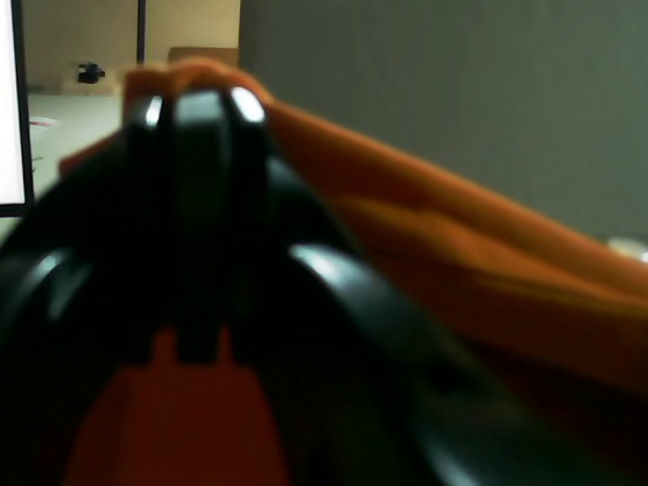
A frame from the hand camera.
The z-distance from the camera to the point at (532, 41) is 26.6 inches.
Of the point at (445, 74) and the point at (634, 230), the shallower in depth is the point at (445, 74).
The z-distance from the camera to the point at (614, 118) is 28.8 inches.
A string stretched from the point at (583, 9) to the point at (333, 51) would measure 9.6 inches.
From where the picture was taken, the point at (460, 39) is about 26.1 inches away.
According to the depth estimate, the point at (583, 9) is 26.3 inches from the camera.
